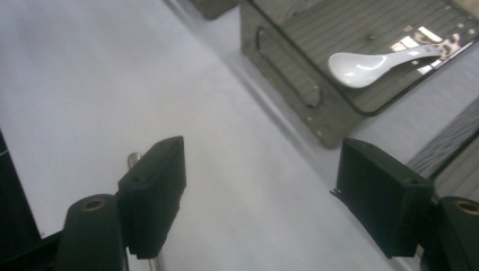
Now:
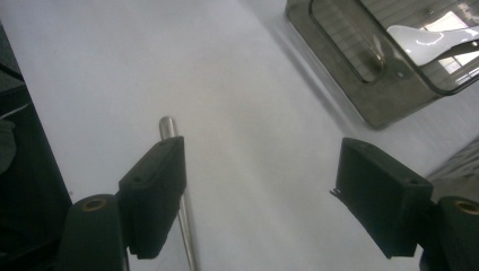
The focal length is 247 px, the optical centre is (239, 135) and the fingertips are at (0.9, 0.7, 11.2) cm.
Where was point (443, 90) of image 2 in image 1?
[367, 112]
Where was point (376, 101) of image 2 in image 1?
[323, 123]
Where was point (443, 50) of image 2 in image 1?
[384, 71]
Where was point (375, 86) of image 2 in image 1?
[320, 110]
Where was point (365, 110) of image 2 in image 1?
[317, 131]
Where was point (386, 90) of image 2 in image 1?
[330, 113]
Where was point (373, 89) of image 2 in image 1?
[319, 113]
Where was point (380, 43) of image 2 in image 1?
[312, 75]
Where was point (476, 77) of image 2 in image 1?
[396, 96]
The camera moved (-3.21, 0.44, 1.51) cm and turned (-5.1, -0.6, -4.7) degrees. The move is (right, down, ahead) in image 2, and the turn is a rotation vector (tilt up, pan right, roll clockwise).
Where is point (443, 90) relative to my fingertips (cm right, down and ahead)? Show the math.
Same point in image 1: (367, 112)
Lens distortion: small
With the camera's turn undone = (367, 112) rotated by (5.1, 0.6, 4.7) degrees = (374, 100)
Shift in x = 374 − 443 = -69 px
Pixels from centre = 374 − 239 = 135 px
Depth = (focal length × move right − pixels from centre × move ahead) / shift = (247 × (-3.21) − 135 × 1.51) / (-69) = (-792.87 − 203.85) / (-69) = -996.72 / (-69) = 14.4 cm
Right of the camera ≈ 12.1 cm
Down from the camera ≈ -2.6 cm
Offset = (right, down, depth) − fingertips = (12.1, -2.6, 14.4) − (0.9, 0.7, 11.2) = (11.2, -3.3, 3.2) cm
Is that point where the fingertips would close? no
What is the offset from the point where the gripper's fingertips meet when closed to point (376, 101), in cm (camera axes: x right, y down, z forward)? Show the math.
Same point in image 1: (323, 123)
Lens distortion: small
With the camera's turn undone = (323, 123) rotated by (5.1, 0.6, 4.7) degrees = (328, 108)
Shift in x = 328 − 376 = -48 px
Pixels from centre = 328 − 239 = 89 px
Depth = (focal length × move right − pixels from centre × move ahead) / shift = (247 × (-3.21) − 89 × 1.51) / (-48) = (-792.87 − 134.39) / (-48) = -927.26 / (-48) = 19.3 cm
Right of the camera ≈ 10.9 cm
Down from the camera ≈ -2.7 cm
Offset = (right, down, depth) − fingertips = (10.9, -2.7, 19.3) − (0.9, 0.7, 11.2) = (10.0, -3.4, 8.1) cm
Is that point where the fingertips would close? no
